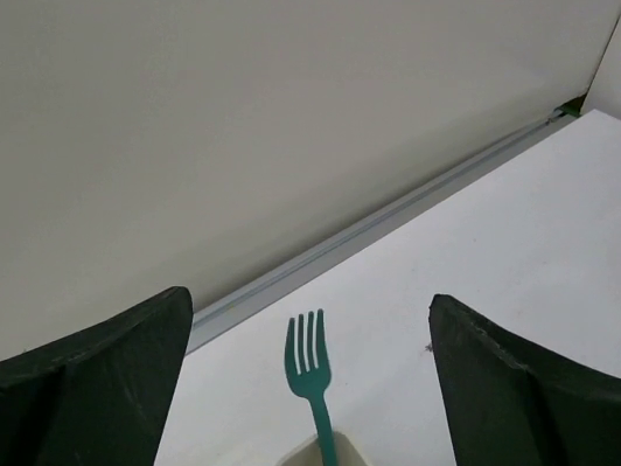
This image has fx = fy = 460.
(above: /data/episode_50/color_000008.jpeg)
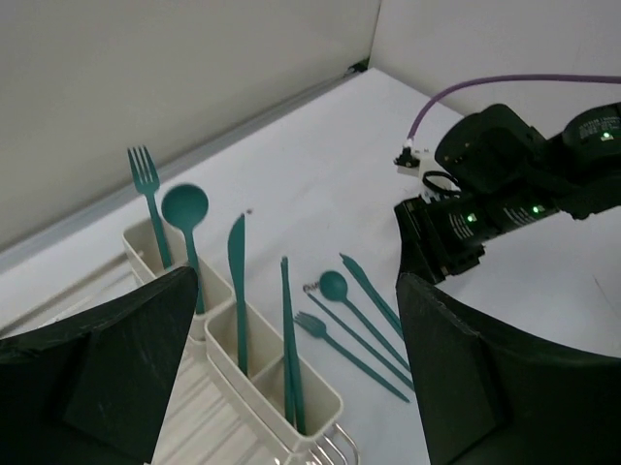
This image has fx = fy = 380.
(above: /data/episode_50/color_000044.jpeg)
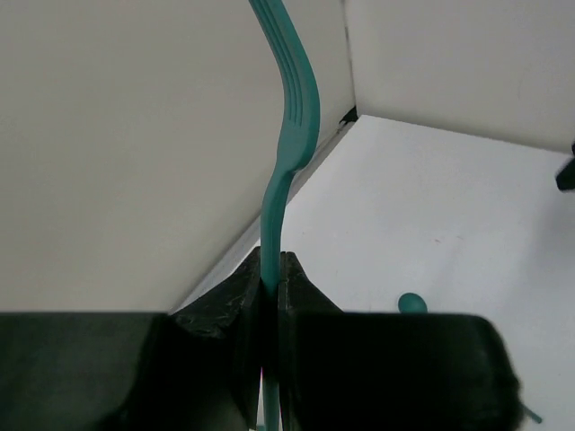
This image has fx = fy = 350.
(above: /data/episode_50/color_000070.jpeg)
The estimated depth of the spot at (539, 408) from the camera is 17 in.
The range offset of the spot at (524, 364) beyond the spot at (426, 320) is 17 in.
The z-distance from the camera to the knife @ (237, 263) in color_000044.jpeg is 13 in.
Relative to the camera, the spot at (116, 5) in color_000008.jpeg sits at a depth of 12 in.
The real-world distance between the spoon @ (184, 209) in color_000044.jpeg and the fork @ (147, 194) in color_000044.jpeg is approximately 2 in.
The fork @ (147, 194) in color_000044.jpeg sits 15 in from the camera.
